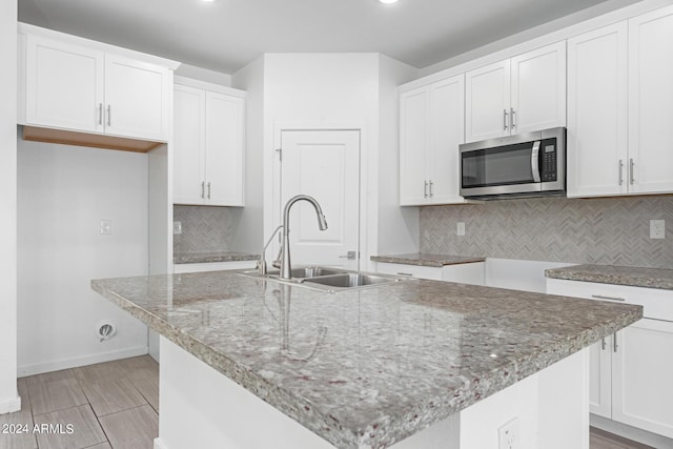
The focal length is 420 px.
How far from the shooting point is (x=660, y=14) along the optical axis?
2.28 m

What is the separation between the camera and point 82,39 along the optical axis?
280 centimetres

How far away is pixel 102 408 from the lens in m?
2.60

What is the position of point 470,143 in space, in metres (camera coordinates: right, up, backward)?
(0.99, 0.60, -3.11)

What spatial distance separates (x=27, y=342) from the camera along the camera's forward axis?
315cm

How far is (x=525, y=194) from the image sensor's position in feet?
9.09

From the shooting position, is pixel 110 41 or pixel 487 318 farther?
pixel 110 41

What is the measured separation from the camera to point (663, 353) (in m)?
2.09

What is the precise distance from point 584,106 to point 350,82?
72.7 inches

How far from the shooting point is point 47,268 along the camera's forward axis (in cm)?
325

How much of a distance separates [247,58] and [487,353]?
3712mm

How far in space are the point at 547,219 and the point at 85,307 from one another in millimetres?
3681

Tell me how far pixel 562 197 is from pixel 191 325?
250 centimetres

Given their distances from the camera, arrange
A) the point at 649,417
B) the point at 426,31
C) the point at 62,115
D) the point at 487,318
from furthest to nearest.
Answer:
the point at 426,31 → the point at 62,115 → the point at 649,417 → the point at 487,318

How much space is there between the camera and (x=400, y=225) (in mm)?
3824

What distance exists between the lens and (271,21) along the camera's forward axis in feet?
10.3

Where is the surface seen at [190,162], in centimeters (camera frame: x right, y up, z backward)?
(-125, 53, -360)

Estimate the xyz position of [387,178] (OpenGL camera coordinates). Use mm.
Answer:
(451, 409, -3711)

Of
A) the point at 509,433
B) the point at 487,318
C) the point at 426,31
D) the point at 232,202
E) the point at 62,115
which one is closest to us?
the point at 509,433

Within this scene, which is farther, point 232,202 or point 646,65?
point 232,202

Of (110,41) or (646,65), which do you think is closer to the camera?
(646,65)

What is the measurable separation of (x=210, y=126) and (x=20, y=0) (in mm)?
1496

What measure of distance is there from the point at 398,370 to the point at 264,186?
3172 mm
